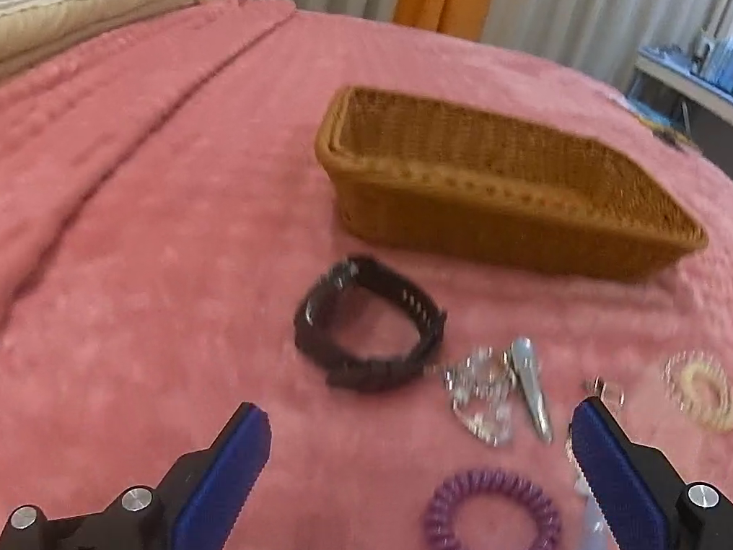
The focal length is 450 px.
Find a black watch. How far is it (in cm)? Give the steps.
Position in the image: (356, 373)
Endpoints: (307, 294), (425, 367)
Apparent size = √((425 − 307)² + (367 − 294)²) = 139 px
Physical size ≈ 6.2 cm
Distance from the camera = focal length × physical size ÷ apparent size = 450 × 6.2 ÷ 139 = 20.1 cm
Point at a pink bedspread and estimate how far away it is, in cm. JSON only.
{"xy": [83, 269], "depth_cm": 19.6}
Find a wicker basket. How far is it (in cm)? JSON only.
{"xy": [448, 190], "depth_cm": 23.3}
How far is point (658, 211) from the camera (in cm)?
33.7
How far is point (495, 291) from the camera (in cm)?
27.5
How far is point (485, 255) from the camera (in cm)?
29.0
